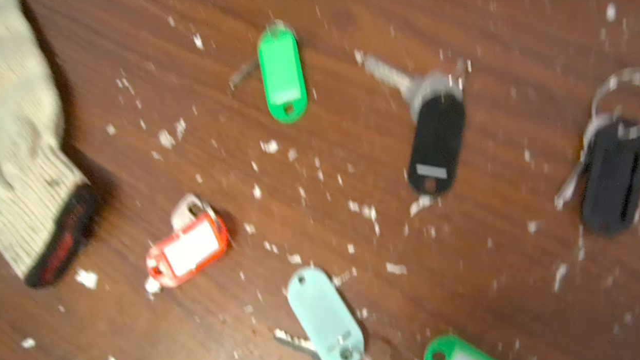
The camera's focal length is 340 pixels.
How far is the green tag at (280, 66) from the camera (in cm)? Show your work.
Physical size ≈ 5.5 cm
Endpoints: (272, 24), (291, 122)
Size in the image = √((291 − 272)² + (122 − 24)²) = 100 px
Distance = focal length × physical size / size in the image = 340 × 5.5 / 100 = 18.7 cm
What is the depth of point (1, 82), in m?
0.236
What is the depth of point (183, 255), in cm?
18.5
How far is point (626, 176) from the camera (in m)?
0.154
